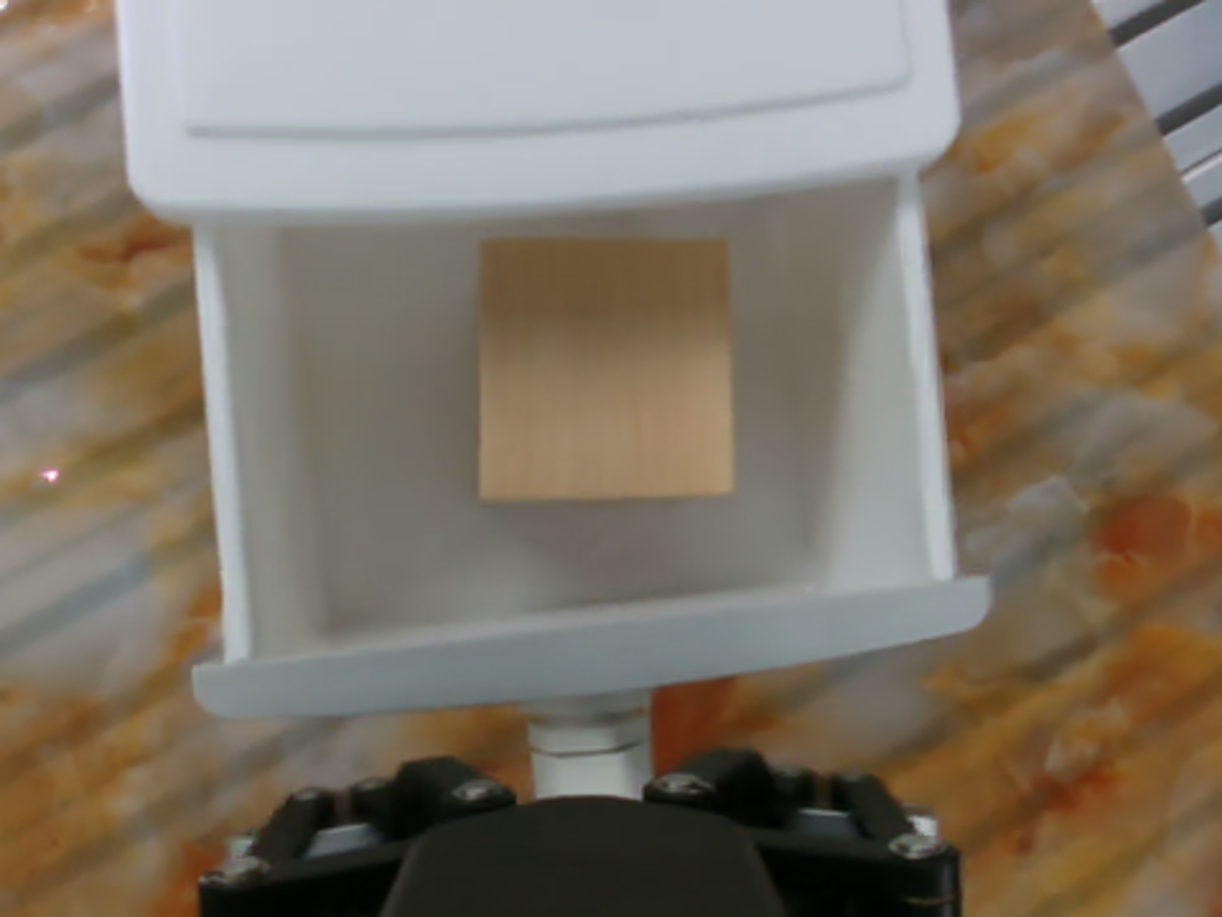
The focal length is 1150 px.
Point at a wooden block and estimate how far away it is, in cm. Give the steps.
Location: (604, 334)
Endpoints: (605, 240), (605, 497)
Size in pixels = 497 - 240 = 257 px
Actual size ~ 6.1 cm
Distance from the camera = focal length * actual size / size in pixels = 1150 * 6.1 / 257 = 27.3 cm
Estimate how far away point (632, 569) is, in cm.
33.2
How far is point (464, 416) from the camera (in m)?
0.33
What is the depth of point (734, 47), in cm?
23.6
